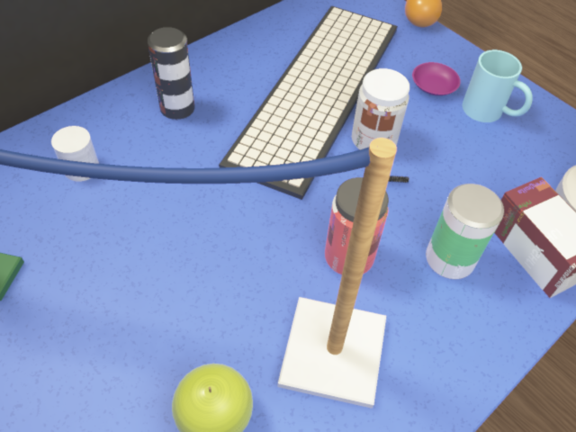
<question>distance the box at (x=548, y=237) and the keyboard at (x=312, y=96)
Reply in plain English.</question>
<answer>Roughly 41.4cm.</answer>
<question>Along the viewing direction, how far away is the box at (x=548, y=237)? Reply in plain English.</question>
<answer>I'd estimate 70.9cm.</answer>
<question>What's the distance to the keyboard at (x=312, y=96) from the camera position? Reply in plain English.</question>
<answer>I'd say 92.6cm.</answer>
<question>Is pixel (x=345, y=85) or is pixel (x=552, y=21) the farther one from the camera? Reply in plain English.</question>
<answer>Pixel (x=552, y=21) sits farther back.</answer>
<question>In terms of distance from the camera, by what margin does pixel (x=482, y=43) exceed the bowl at (x=436, y=78)? Reply in plain English.</question>
<answer>Something like 143.9cm.</answer>
<question>What's the depth to the mug at (x=494, y=88)? Reply in plain English.</question>
<answer>Looks like 87.7cm.</answer>
<question>What depth does the camera see pixel (x=457, y=133) at? Reply in plain English.</question>
<answer>Pixel (x=457, y=133) sits about 91.5cm away.</answer>
<question>what is distance of pixel (x=203, y=386) to the camera
Reply in plain English.</question>
<answer>I'd estimate 58.4cm.</answer>
